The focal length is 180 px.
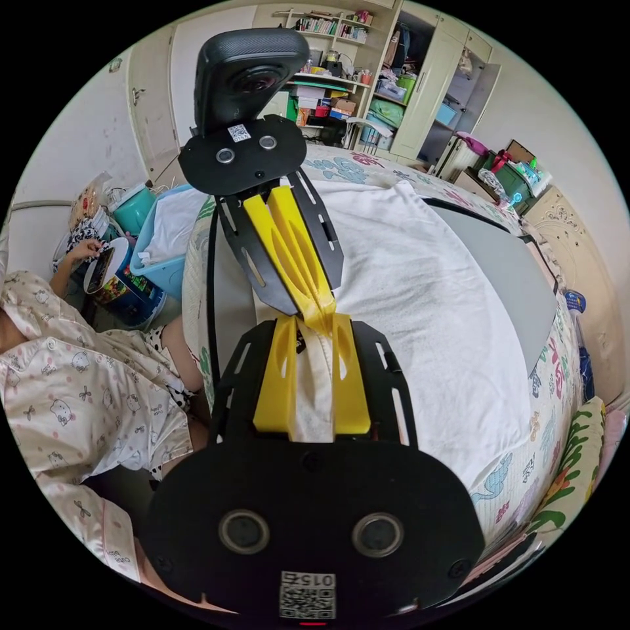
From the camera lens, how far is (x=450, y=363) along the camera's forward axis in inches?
11.59

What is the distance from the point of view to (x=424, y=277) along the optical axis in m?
0.37

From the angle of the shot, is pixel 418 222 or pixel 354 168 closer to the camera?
pixel 418 222

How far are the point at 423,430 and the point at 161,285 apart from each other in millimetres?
1496

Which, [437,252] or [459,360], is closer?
[459,360]

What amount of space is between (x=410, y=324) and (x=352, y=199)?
1.449 ft

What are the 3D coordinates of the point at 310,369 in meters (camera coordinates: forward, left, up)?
(0.282, 0.004, -0.079)

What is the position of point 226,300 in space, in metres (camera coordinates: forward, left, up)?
(0.347, 0.173, 0.037)

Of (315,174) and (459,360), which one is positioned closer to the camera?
(459,360)

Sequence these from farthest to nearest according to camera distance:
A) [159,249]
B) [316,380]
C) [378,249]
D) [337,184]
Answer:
[159,249], [337,184], [378,249], [316,380]

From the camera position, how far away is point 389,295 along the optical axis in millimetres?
341

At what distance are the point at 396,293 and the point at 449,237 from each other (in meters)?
0.40

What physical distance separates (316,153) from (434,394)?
3.892 ft

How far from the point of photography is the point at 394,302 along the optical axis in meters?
0.34

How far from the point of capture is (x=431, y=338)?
1.017ft

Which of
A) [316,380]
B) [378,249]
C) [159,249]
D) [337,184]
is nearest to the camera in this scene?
[316,380]

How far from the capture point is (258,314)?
32.9 cm

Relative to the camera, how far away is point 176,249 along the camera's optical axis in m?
0.96

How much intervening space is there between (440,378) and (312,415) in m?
0.24

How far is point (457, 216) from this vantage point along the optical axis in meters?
0.69

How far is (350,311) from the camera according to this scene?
324 mm

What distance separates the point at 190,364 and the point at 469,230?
4.870 feet

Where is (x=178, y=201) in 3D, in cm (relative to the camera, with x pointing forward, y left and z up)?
(92.6, 94.0, 82.4)
